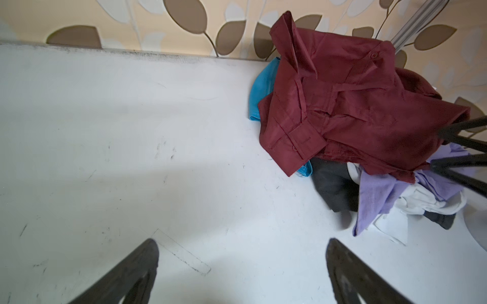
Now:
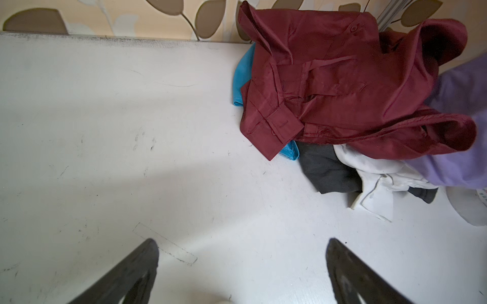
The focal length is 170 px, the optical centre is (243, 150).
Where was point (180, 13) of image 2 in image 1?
[203, 32]
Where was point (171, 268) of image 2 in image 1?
[186, 277]
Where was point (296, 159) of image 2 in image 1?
[309, 176]
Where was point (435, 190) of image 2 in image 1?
[453, 216]
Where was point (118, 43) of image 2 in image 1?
[145, 58]
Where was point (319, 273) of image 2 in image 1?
[331, 295]
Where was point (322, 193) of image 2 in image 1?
[334, 211]
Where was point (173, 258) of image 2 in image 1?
[188, 267]
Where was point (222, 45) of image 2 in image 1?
[240, 62]
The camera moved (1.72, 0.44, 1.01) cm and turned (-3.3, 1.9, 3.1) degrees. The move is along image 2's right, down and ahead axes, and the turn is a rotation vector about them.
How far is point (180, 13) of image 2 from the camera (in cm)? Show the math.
Same point in image 1: (203, 32)
Lens distortion: small, but non-square pixels can throw off triangulation
Depth by eye ≈ 39.6 cm
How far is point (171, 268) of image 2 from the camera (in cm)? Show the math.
Same point in image 1: (186, 277)
Lens distortion: small, but non-square pixels can throw off triangulation
Depth by eye ≈ 21.0 cm
